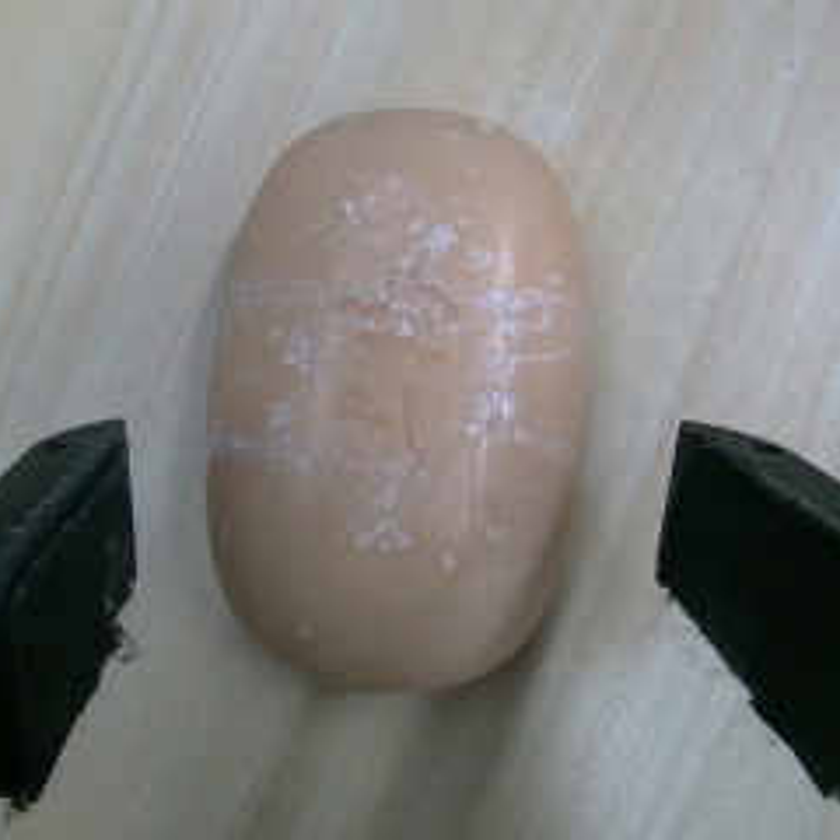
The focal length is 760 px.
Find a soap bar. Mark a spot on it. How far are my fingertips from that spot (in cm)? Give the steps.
Where the fingertips would meet: at (397, 470), depth ≈ 11.4 cm
Soap bar: at (393, 393), depth ≈ 11.0 cm
Ahead = object depth - fingertip depth = 11.0 - 11.4 = -0.4 cm
Right of the fingertips ≈ -0.1 cm
Down from the fingertips ≈ -1.1 cm
Straight-line distance = √(ahead² + right² + down²) = √((-0.4)² + (-0.1)² + (-1.1)²) = 1.2 cm
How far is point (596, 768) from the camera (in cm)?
12.7
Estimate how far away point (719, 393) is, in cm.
13.1
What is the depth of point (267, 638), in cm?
11.5
